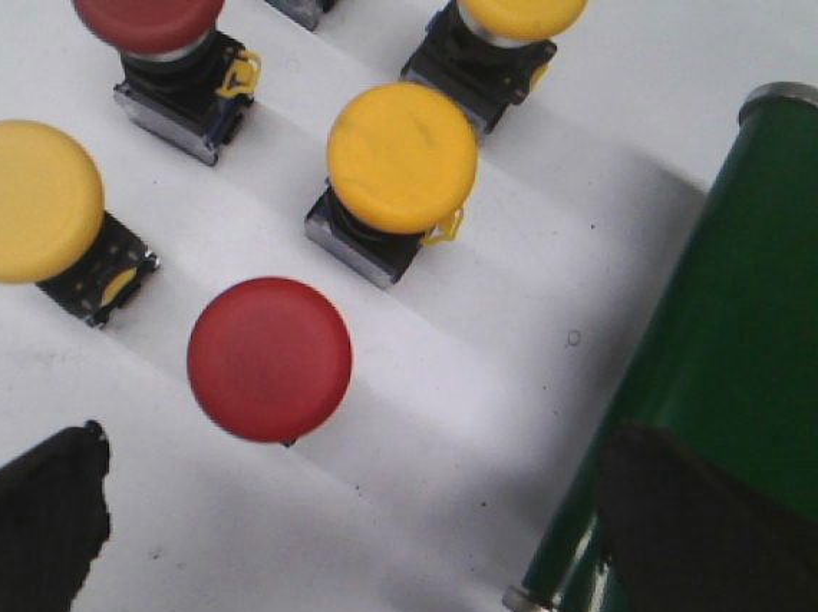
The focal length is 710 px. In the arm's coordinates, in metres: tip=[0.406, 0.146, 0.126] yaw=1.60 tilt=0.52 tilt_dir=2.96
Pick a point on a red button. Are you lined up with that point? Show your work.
Red button: pixel (270, 350)
Spot straight below the gripper: (303, 465)
Error right in the image: about -0.014 m
Error up in the image: about 0.031 m
Image right, in the arm's axes = (cos(yaw), sin(yaw)) = (cos(1.60), sin(1.60)) = (-0.029, 1.000)
Image up, in the arm's axes = (-sin(yaw), cos(yaw)) = (-1.000, -0.029)
Move = error right * image right + error up * image up = -0.014 * (-0.029, 1.000) + 0.031 * (-1.000, -0.029) = (-0.031, -0.015) m
Goal = tip + move = (0.406, 0.146) + (-0.031, -0.015) = (0.375, 0.131) m
Length of the move = sqrt((-0.031)^2 + (-0.015)^2) = 0.034 m
Lined up (within 0.02 m)? 0.034 >= 0.02, so no
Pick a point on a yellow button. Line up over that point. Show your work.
Yellow button: pixel (16, 197)
Spot straight below the gripper: (303, 465)
Error right in the image: about -0.073 m
Error up in the image: about 0.064 m
Image right, in the arm's axes = (cos(yaw), sin(yaw)) = (cos(1.60), sin(1.60)) = (-0.029, 1.000)
Image up, in the arm's axes = (-sin(yaw), cos(yaw)) = (-1.000, -0.029)
Move = error right * image right + error up * image up = -0.073 * (-0.029, 1.000) + 0.064 * (-1.000, -0.029) = (-0.062, -0.075) m
Goal = tip + move = (0.406, 0.146) + (-0.062, -0.075) = (0.344, 0.071) m
Length of the move = sqrt((-0.062)^2 + (-0.075)^2) = 0.097 m
Lined up before the move (within 0.02 m)? 0.097 >= 0.02, so no
